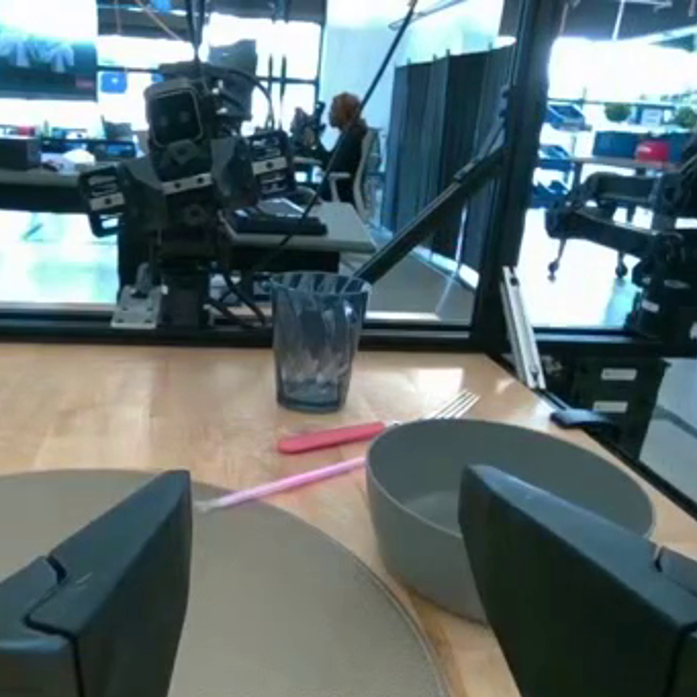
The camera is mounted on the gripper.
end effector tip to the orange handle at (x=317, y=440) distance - 0.44 m
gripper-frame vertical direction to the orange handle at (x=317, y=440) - down
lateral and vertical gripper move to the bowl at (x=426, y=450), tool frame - 0.10 m right, then 0.15 m down
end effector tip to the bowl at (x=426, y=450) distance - 0.37 m
